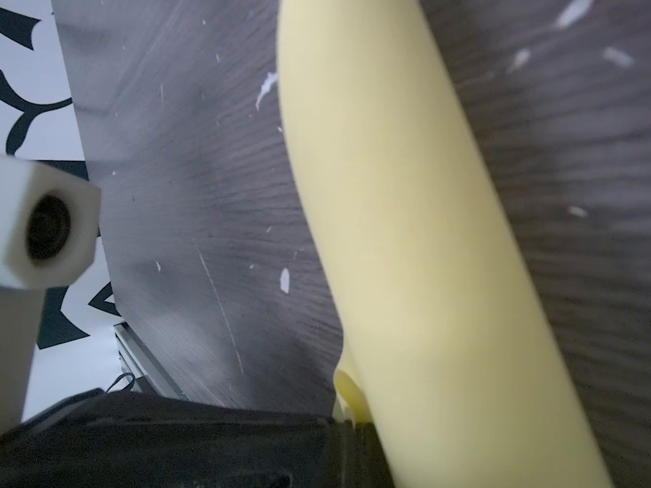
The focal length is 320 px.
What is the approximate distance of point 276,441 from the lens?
9.1cm

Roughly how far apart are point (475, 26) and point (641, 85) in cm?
2.7

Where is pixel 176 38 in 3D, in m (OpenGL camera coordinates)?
(-0.068, 0.088, -0.161)

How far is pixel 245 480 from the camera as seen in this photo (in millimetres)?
90

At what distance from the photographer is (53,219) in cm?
10.1

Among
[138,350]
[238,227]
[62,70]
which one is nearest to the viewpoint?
[238,227]

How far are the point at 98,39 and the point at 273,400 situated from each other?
1.069ft

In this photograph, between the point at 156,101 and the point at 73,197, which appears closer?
the point at 73,197

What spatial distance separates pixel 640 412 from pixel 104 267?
675 millimetres

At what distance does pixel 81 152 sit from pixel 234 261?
559 mm

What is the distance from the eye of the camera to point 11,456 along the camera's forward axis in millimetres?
82

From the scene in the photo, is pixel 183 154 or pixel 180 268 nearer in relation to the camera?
pixel 183 154

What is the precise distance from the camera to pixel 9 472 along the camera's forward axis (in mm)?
78

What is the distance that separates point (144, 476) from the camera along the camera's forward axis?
82mm

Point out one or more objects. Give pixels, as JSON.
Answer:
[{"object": "sheet", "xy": [404, 216]}]

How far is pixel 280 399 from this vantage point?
0.449 feet

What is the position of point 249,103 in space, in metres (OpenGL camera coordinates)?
(-0.026, 0.045, -0.118)

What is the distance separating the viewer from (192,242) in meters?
0.193
